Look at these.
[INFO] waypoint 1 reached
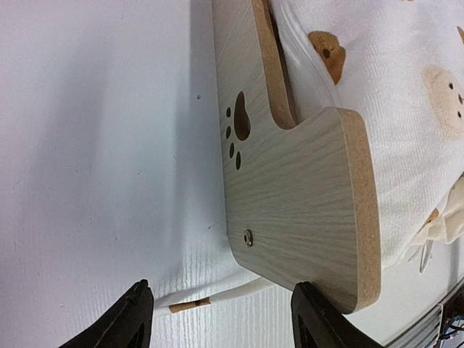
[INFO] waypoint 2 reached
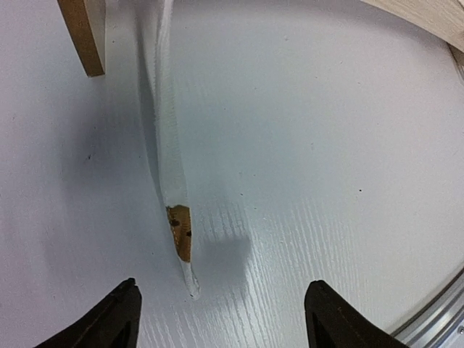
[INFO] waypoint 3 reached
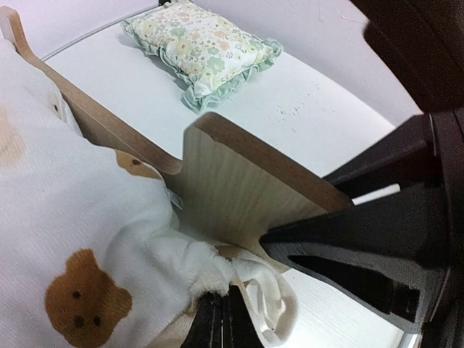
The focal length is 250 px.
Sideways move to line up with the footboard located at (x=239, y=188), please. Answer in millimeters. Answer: 6 to the right
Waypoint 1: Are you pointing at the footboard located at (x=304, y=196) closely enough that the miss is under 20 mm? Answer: no
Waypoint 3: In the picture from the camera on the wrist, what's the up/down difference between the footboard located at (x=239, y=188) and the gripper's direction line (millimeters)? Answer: 38 up
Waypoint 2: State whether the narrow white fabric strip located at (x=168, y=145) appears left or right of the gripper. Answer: left
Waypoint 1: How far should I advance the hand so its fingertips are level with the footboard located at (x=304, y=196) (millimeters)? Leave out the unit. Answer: 20
